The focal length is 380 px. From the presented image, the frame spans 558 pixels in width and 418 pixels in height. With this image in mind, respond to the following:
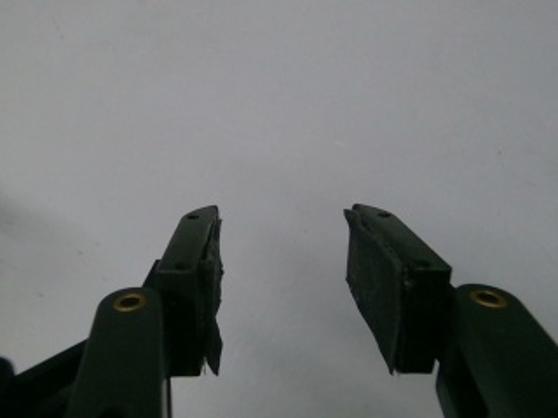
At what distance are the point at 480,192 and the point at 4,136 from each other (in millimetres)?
287

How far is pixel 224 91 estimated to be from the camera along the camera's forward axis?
0.24 meters

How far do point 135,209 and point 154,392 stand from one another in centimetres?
16.6

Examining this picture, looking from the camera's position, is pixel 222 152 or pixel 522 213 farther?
pixel 222 152

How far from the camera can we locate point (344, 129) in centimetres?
21.8

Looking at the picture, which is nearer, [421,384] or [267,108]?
[421,384]

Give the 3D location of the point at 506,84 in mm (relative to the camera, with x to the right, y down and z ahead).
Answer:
(130, -72, 226)

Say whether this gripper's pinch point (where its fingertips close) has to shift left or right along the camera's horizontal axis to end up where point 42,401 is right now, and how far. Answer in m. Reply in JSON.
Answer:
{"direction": "left", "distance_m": 0.038}

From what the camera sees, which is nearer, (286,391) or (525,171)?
(286,391)

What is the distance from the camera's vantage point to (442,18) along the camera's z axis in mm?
259

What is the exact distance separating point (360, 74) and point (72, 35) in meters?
0.22

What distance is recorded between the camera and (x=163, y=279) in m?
0.07

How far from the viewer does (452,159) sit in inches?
8.02

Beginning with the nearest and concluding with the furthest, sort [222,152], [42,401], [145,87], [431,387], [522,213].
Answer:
[42,401], [431,387], [522,213], [222,152], [145,87]

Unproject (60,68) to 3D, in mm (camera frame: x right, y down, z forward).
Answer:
(-161, -104, 267)

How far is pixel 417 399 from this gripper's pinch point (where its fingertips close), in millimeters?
93

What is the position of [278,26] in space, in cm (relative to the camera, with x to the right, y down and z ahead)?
(-0.1, -12.8, 26.7)

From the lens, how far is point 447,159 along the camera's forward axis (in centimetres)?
20.4

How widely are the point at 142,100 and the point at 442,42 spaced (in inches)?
7.73

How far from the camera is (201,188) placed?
20.5 centimetres

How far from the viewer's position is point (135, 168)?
0.706 feet

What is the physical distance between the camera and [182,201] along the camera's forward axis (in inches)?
7.94

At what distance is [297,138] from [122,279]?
12.0cm

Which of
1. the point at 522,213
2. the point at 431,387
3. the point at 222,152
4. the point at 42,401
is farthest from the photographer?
the point at 222,152

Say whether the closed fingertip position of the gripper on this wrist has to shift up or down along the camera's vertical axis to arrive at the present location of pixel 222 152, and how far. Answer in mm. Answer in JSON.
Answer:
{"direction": "up", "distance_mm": 39}

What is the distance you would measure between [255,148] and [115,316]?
6.37 inches

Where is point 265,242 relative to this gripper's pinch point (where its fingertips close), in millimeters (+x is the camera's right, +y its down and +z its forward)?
(-7, 10, 74)
